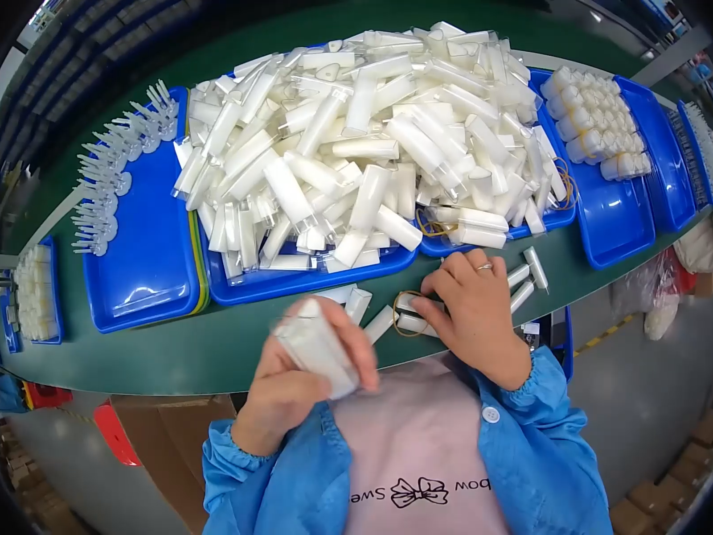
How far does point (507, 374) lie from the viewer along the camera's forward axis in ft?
0.775

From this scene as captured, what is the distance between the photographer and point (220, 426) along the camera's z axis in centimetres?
26.0

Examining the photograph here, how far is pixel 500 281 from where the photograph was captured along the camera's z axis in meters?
0.255

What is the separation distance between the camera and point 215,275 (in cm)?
29.7

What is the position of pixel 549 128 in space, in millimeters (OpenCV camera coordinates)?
(276, -199, 283)

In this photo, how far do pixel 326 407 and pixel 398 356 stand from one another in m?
0.105

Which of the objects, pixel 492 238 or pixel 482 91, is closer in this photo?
pixel 482 91

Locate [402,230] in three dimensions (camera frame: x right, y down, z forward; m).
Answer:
(0.044, -0.035, 0.253)

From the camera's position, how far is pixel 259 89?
0.716ft

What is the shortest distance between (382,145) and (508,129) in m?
0.149

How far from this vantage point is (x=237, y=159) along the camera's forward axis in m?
0.231

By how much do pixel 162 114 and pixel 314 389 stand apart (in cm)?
40.2

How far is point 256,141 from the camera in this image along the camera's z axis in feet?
0.736

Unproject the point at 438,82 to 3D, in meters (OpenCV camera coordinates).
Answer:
(0.076, -0.171, 0.203)

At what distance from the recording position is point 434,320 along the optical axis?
268 millimetres

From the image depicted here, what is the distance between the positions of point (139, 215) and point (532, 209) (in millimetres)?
518

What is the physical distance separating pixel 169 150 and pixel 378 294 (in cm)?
34.5

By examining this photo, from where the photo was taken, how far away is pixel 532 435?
22.2cm

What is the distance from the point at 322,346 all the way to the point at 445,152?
0.597 ft
